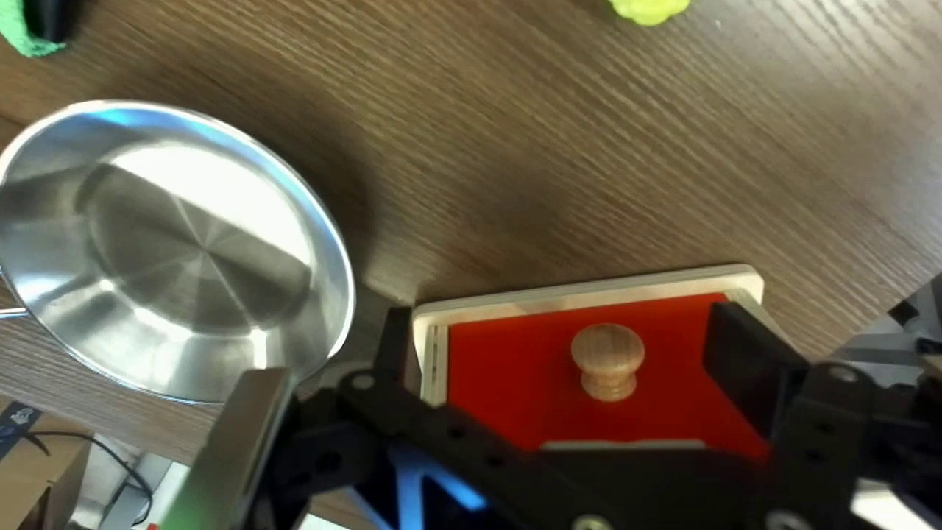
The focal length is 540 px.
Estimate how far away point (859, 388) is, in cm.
11.2
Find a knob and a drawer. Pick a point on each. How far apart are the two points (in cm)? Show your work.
Knob: at (608, 358), depth ≈ 18.7 cm
Drawer: at (526, 371), depth ≈ 20.4 cm
Difference in the image plane ≈ 2.8 cm
Depth difference = 20.4 - 18.7 = 1.7 cm
Distance = sqrt(difference in the image plane^2 + depth difference^2) = sqrt(2.8^2 + 1.7^2) = 3.3 cm
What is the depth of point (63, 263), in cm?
22.2
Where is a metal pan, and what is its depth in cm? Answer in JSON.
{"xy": [191, 250], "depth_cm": 23.1}
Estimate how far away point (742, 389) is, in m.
0.142
